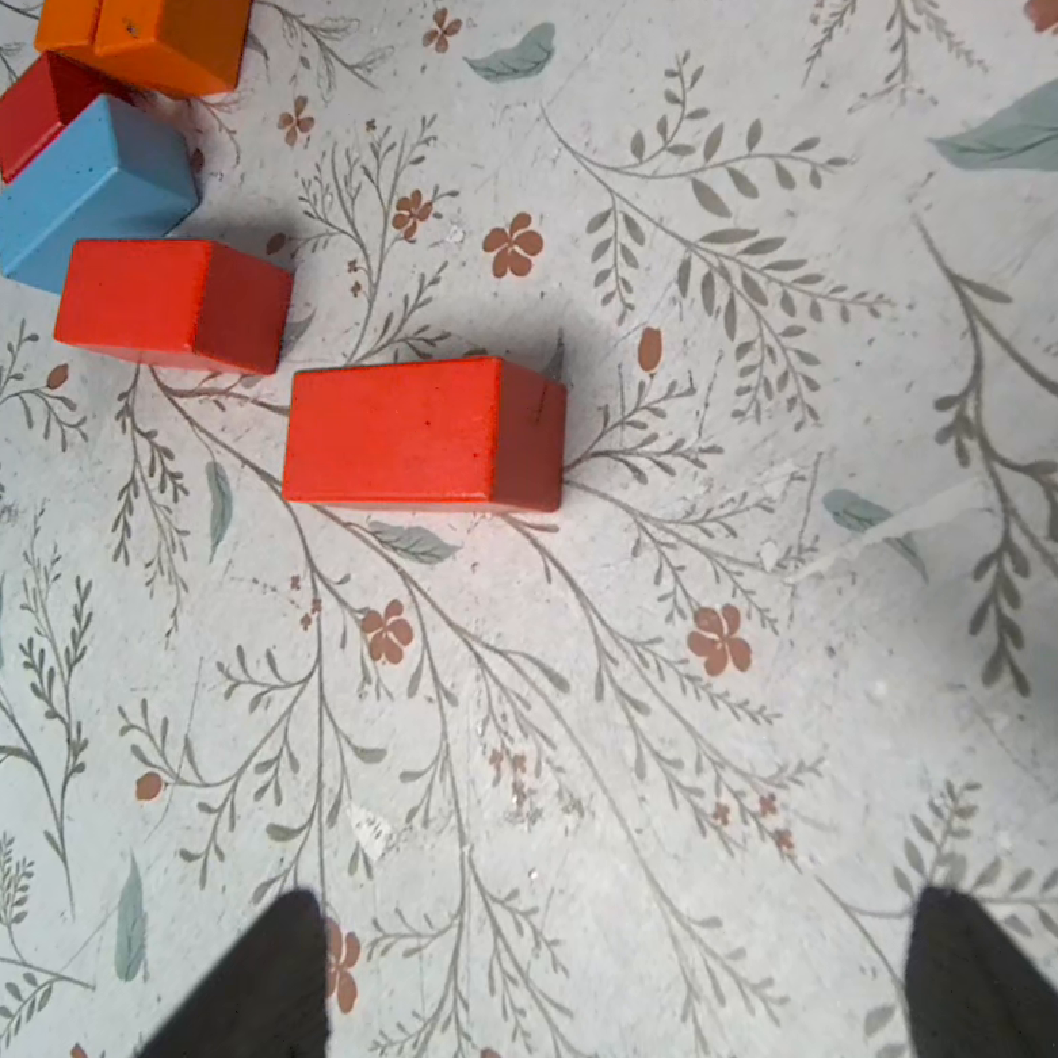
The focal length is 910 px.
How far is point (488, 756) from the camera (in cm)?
21.0
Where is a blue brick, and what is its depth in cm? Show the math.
Location: (104, 186)
Edges: (6, 277), (174, 130)
Size in the image = √((174 − 6)² + (277 − 130)²) = 223 px
Actual size ≈ 6.5 cm
Depth = focal length × actual size ÷ size in the image = 910 × 6.5 ÷ 223 = 26.5 cm
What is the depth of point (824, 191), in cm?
19.7
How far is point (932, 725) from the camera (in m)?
0.170
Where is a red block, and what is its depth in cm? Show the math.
Location: (403, 434)
Edges: (289, 429), (562, 436)
Size in the image = √((562 − 289)² + (436 − 429)²) = 273 px
Actual size ≈ 6.4 cm
Depth = focal length × actual size ÷ size in the image = 910 × 6.4 ÷ 273 = 21.3 cm
